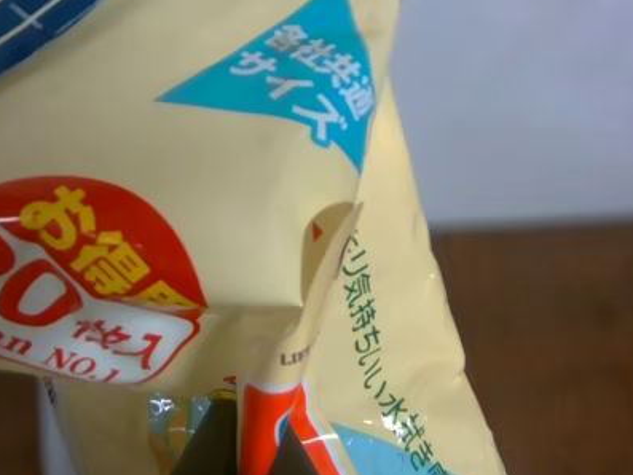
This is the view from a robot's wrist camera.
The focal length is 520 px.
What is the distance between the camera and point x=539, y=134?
approximately 30.4 cm
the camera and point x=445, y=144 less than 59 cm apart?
yes
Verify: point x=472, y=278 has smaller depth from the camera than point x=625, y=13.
no
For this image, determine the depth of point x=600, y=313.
approximately 33.6 cm
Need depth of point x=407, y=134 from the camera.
approximately 28.0 cm
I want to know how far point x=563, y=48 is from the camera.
approximately 26.0 cm
